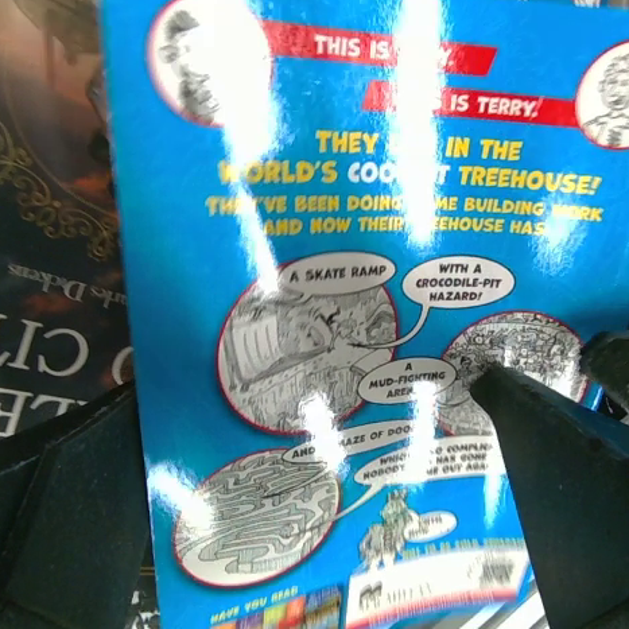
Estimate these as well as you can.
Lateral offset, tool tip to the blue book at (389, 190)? 1.1 centimetres to the right
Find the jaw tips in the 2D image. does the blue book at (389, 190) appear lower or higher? higher
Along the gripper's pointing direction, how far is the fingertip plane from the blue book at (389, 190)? about 1.1 centimetres
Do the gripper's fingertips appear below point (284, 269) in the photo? yes
